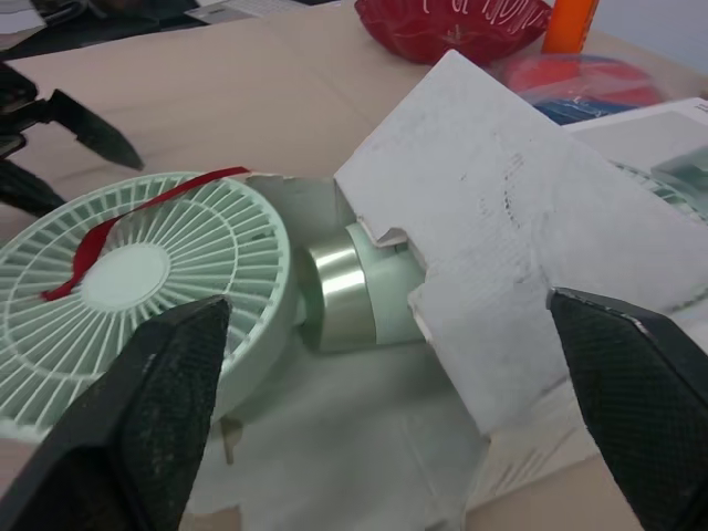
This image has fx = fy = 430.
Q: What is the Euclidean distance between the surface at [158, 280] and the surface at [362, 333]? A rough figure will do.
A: 0.10m
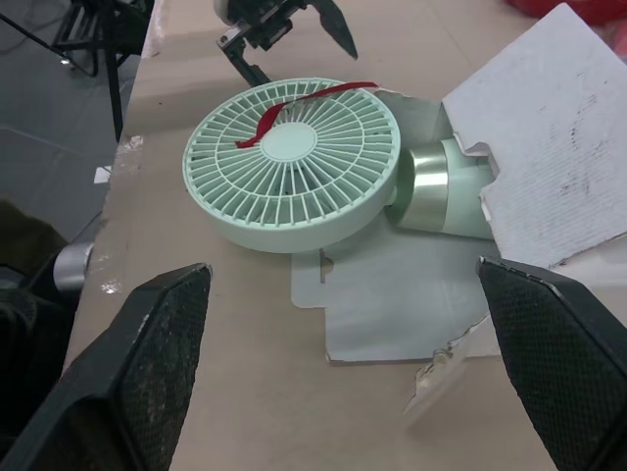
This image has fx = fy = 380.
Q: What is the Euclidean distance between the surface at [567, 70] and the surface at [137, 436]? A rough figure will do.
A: 0.24m
